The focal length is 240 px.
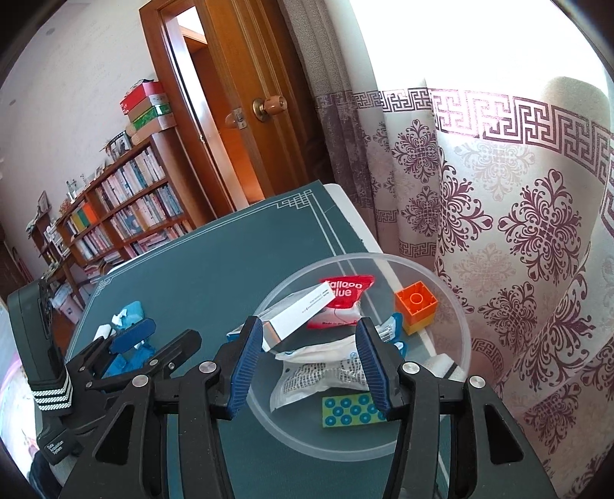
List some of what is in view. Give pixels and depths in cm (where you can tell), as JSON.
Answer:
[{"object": "red balloon glue packet", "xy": [344, 303], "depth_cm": 24.3}, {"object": "clear plastic bowl", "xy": [457, 307]}, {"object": "orange brick", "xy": [416, 305], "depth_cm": 20.2}]

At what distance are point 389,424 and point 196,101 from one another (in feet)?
5.297

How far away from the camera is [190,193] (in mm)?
1237

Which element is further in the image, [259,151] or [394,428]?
[259,151]

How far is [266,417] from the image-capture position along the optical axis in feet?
0.552

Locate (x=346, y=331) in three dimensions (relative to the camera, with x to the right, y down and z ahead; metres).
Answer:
(0.042, 0.078, 0.246)

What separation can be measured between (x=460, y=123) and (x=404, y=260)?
166mm

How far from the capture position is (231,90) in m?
0.442

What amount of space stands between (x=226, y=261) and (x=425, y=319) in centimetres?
34.3

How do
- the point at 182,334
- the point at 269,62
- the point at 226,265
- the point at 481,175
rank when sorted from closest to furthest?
the point at 182,334, the point at 481,175, the point at 226,265, the point at 269,62

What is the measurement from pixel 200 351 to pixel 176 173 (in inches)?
47.01

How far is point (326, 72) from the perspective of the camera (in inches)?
24.02

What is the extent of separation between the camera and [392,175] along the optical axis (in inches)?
26.30

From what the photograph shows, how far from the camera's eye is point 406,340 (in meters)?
0.220

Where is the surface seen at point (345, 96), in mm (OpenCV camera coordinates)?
(122, -531, 627)

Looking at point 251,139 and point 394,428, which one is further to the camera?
point 251,139

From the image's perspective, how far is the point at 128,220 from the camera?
1.286m

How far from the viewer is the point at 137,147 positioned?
3.100ft
